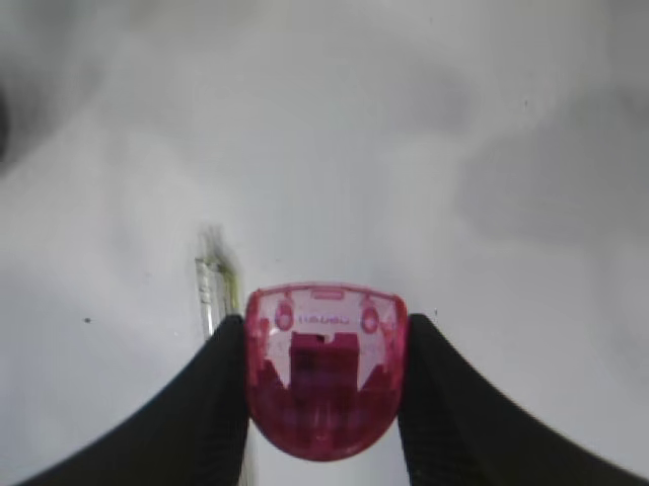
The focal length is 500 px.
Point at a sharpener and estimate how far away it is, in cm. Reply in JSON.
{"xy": [325, 368], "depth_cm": 10.6}
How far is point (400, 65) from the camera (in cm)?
20.8
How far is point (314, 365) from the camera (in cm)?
10.5
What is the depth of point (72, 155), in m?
0.23
